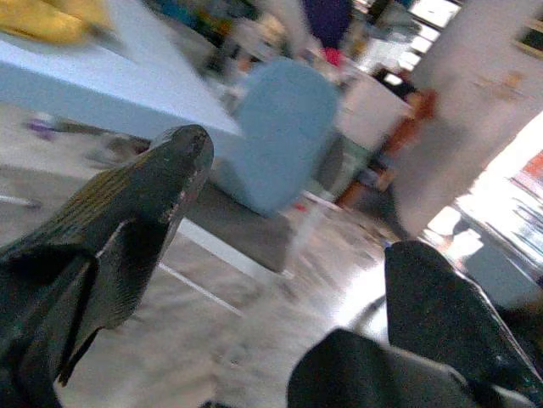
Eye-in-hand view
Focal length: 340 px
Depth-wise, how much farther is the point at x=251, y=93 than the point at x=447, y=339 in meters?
The point at x=251, y=93 sits 0.874 metres further back.
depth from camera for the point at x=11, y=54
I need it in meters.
Roughly 0.306 metres.
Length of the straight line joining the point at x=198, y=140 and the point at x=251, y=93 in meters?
Straight line: 0.905 metres.
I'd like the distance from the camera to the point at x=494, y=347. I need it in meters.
0.066 metres or so.
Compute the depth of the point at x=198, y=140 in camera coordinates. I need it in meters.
About 0.087 metres.
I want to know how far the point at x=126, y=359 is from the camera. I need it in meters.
Depth: 0.872 metres.
